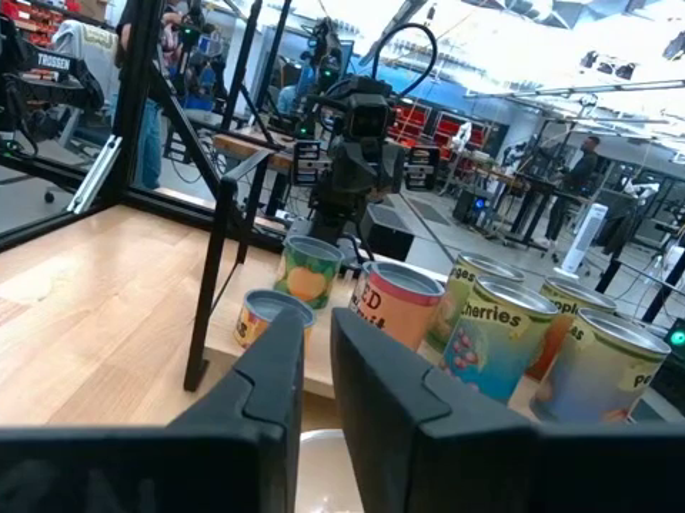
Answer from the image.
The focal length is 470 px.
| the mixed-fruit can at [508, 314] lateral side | right |
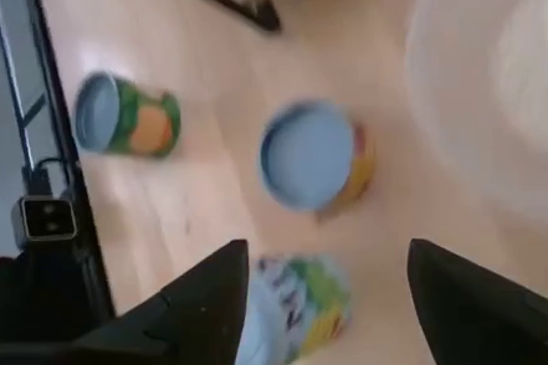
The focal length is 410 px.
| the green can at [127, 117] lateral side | left |
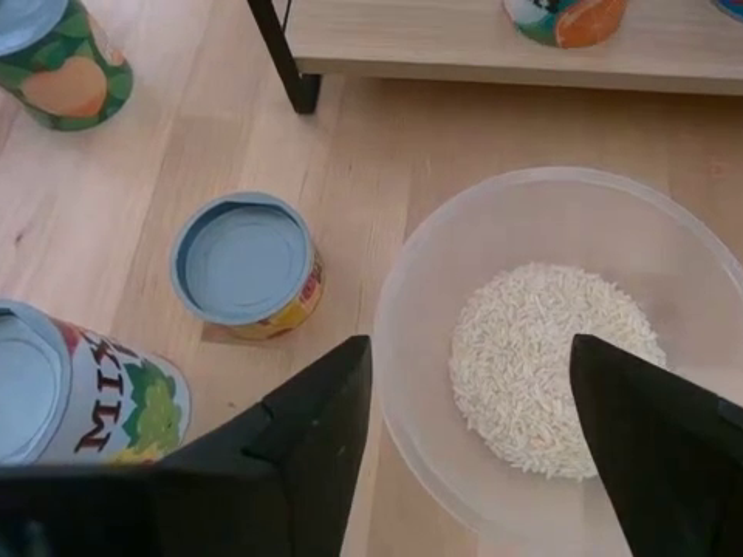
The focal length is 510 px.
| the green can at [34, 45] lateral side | left |
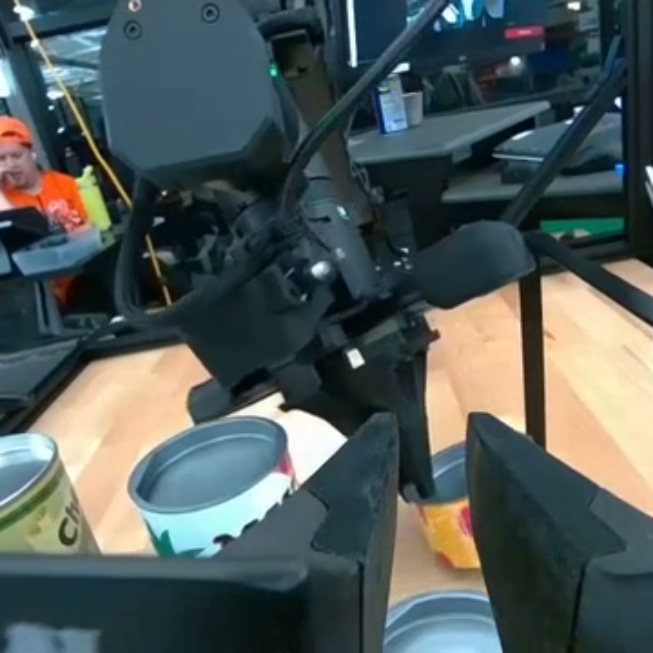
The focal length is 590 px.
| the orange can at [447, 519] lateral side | right |
